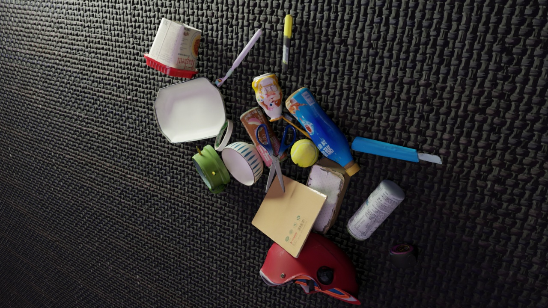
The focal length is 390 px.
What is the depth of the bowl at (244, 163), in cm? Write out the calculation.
Edges: (231, 143), (254, 183)
Real size ≈ 11.7 cm
Size in pixels = sqrt((254 - 231)^2 + (183 - 143)^2) = 46 px
Distance from the camera = focal length * real size / size in pixels = 390 * 11.7 / 46 = 99.2 cm
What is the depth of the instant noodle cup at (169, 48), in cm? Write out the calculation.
Edges: (144, 54), (196, 73)
Real size ≈ 14.0 cm
Size in pixels = sqrt((196 - 144)^2 + (73 - 54)^2) = 55 px
Distance from the camera = focal length * real size / size in pixels = 390 * 14.0 / 55 = 99.3 cm
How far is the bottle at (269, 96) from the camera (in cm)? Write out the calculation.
Edges: (262, 74), (277, 120)
Real size ≈ 11.2 cm
Size in pixels = sqrt((277 - 262)^2 + (120 - 74)^2) = 48 px
Distance from the camera = focal length * real size / size in pixels = 390 * 11.2 / 48 = 91.0 cm
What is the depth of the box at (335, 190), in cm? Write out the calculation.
Edges: (336, 163), (313, 230)
Real size ≈ 16.6 cm
Size in pixels = sqrt((336 - 313)^2 + (230 - 163)^2) = 71 px
Distance from the camera = focal length * real size / size in pixels = 390 * 16.6 / 71 = 91.2 cm
